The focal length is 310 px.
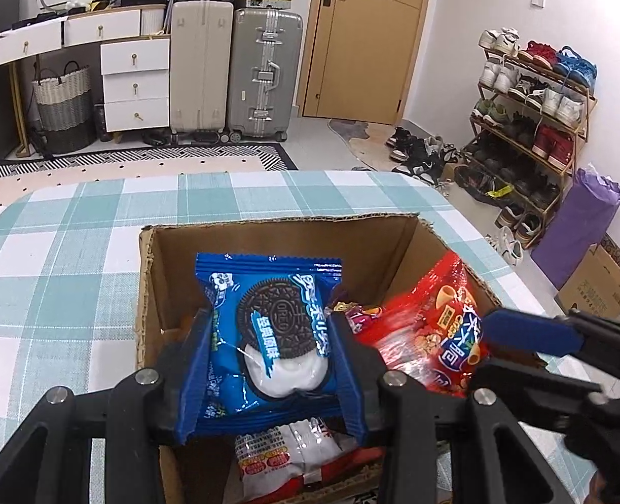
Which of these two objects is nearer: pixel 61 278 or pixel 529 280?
pixel 61 278

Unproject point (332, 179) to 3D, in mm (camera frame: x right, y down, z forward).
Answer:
(48, -149, 628)

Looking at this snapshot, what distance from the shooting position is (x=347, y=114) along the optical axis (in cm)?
284.9

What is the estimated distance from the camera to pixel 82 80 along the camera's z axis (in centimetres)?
139.9

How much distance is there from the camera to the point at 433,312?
20.1 cm

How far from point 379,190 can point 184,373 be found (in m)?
0.61

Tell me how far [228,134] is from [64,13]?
1534mm

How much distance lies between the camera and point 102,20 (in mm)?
1155

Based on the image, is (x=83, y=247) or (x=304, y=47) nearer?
(x=83, y=247)

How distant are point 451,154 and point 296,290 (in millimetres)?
2499

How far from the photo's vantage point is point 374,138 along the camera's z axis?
8.241ft

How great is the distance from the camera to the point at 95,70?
1.47 meters

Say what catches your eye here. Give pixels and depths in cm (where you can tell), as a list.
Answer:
- open cardboard box [281,236]: 23.8 cm
- blue Oreo pack [268,335]: 11.8 cm
- white pack [284,456]
- shoe rack [528,122]: 167.5 cm

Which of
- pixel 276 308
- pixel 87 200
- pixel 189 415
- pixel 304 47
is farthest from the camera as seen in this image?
pixel 304 47

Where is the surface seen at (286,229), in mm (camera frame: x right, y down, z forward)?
(-18, -17, 237)

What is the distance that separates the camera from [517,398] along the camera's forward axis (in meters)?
0.12

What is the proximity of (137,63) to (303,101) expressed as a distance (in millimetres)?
1559

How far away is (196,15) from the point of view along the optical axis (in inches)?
53.68
